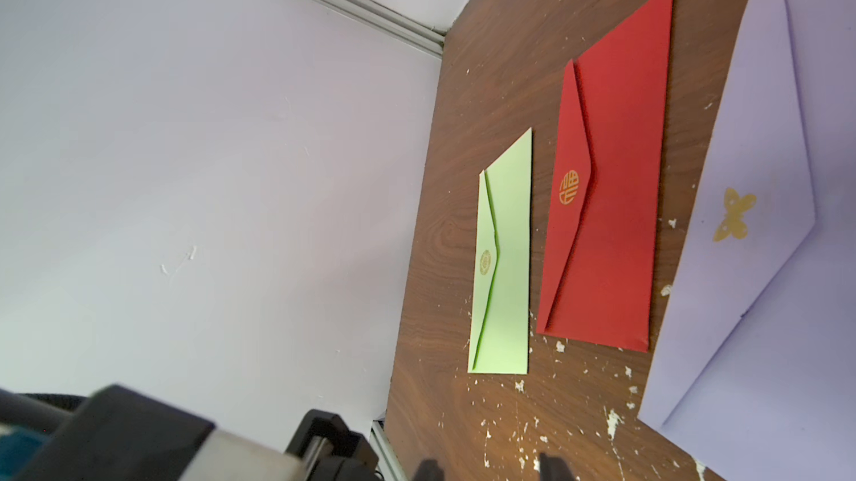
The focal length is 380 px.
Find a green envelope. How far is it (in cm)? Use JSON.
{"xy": [497, 335], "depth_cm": 42.0}
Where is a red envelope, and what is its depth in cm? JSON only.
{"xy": [603, 212], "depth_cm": 30.2}
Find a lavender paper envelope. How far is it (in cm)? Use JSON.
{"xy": [831, 321], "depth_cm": 16.0}
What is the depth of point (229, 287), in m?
0.661
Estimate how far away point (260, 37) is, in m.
0.678
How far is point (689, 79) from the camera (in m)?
0.251
